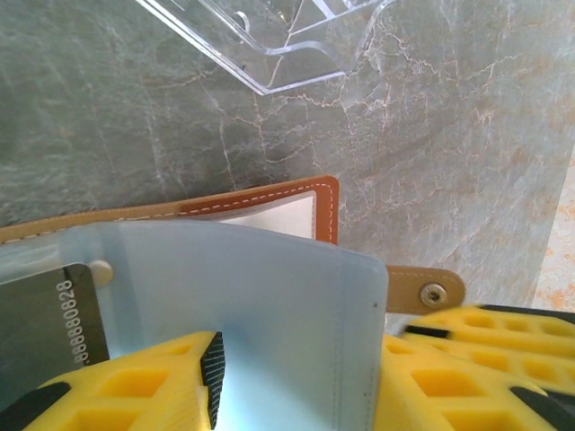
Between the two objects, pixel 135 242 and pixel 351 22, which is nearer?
pixel 135 242

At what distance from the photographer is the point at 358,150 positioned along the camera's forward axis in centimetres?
15.1

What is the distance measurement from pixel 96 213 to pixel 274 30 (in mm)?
74

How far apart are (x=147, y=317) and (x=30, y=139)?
0.047m

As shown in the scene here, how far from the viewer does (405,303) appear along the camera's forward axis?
0.134 metres

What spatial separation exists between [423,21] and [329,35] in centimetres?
6.8

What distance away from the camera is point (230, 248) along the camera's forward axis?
8.4cm

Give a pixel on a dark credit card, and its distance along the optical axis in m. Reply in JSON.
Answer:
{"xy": [48, 319], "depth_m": 0.077}

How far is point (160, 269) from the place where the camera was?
0.277 ft

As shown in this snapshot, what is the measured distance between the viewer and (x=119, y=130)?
8.5 centimetres

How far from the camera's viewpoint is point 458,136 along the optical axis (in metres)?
0.217

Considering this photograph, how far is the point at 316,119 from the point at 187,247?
0.072 metres

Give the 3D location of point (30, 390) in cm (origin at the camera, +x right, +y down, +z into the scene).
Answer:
(-5.6, 3.9, 7.8)

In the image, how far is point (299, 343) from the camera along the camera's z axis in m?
0.080

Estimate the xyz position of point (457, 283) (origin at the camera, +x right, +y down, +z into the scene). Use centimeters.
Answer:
(6.4, 2.5, 12.9)

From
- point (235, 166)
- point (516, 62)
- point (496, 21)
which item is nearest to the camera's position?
point (235, 166)

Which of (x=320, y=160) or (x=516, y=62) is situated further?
(x=516, y=62)

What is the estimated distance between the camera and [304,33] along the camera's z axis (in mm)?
117
